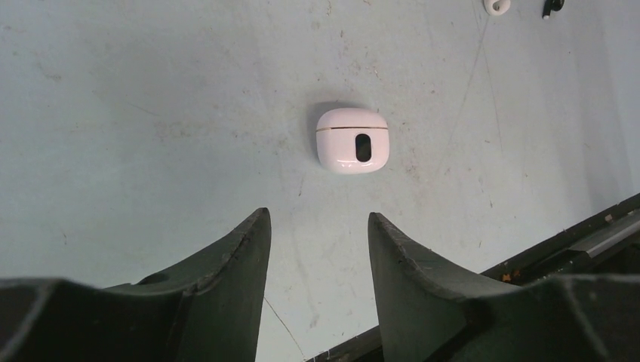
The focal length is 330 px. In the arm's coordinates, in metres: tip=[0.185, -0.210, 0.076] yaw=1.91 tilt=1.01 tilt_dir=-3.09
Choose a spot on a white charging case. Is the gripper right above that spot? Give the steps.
White charging case: pixel (352, 130)
Spot straight below the gripper: (272, 215)
Gap right in the picture ~ 0.045 m
Gap up in the picture ~ 0.055 m
Picture right, in the arm's axes = (cos(yaw), sin(yaw)) = (cos(1.91), sin(1.91)) = (-0.333, 0.943)
Picture up, in the arm's axes = (-sin(yaw), cos(yaw)) = (-0.943, -0.333)
Move = gap right * picture right + gap up * picture up = 0.045 * (-0.333, 0.943) + 0.055 * (-0.943, -0.333) = (-0.067, 0.024) m
Goal = tip + move = (0.185, -0.210) + (-0.067, 0.024) = (0.118, -0.186) m
Length of the move = sqrt((-0.067)**2 + 0.024**2) = 0.071 m
Lined up (within 0.02 m)? 0.071 >= 0.02, so no
